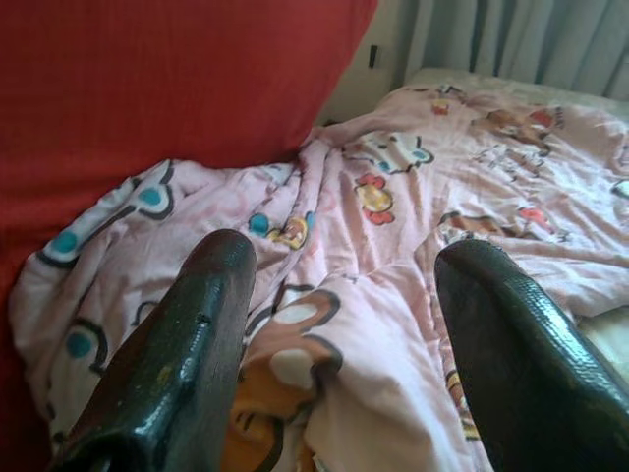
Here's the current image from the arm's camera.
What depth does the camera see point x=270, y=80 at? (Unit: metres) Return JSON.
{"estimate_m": 0.592}
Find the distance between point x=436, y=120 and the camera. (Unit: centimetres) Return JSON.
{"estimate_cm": 99.8}
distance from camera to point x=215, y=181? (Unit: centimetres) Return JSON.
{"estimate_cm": 57.3}
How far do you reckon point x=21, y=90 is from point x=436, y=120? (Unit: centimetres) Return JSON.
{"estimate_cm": 89.2}
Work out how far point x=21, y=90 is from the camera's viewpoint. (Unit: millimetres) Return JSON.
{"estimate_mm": 311}
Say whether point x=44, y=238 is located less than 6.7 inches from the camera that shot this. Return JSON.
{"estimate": false}
